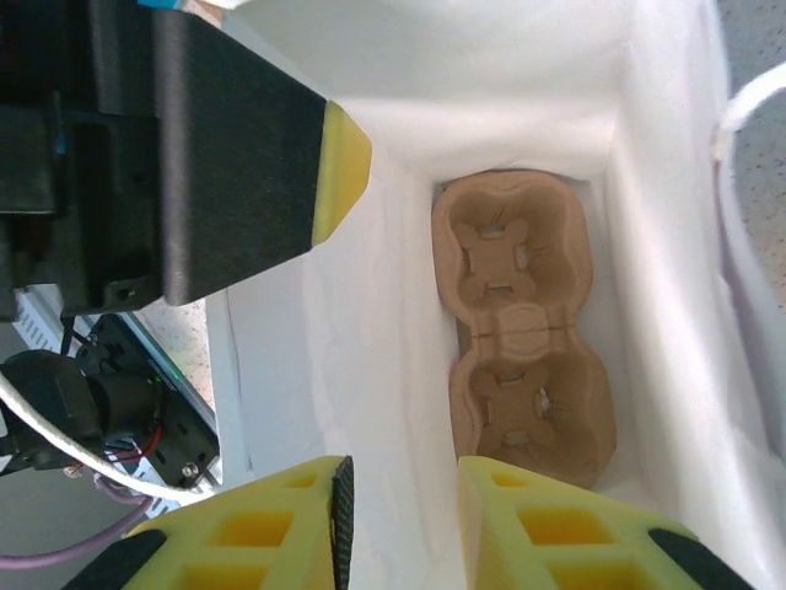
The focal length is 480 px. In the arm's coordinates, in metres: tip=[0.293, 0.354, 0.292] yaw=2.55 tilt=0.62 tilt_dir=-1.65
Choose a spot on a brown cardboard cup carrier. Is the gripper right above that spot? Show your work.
Brown cardboard cup carrier: at (521, 332)
Where the gripper would land: (523, 374)
Error right in the picture ~ 0.002 m
Error up in the picture ~ 0.029 m
Picture right, in the arm's axes = (cos(yaw), sin(yaw)) = (cos(2.55), sin(2.55)) = (-0.830, 0.558)
Picture up, in the arm's axes = (-sin(yaw), cos(yaw)) = (-0.558, -0.830)
Move = error right * picture right + error up * picture up = 0.002 * (-0.830, 0.558) + 0.029 * (-0.558, -0.830) = (-0.018, -0.023) m
New position = tip + move = (0.293, 0.354) + (-0.018, -0.023) = (0.275, 0.331) m
Distance to move = sqrt((-0.018)**2 + (-0.023)**2) = 0.029 m
Lined up (within 0.02 m)? 0.029 >= 0.02, so no
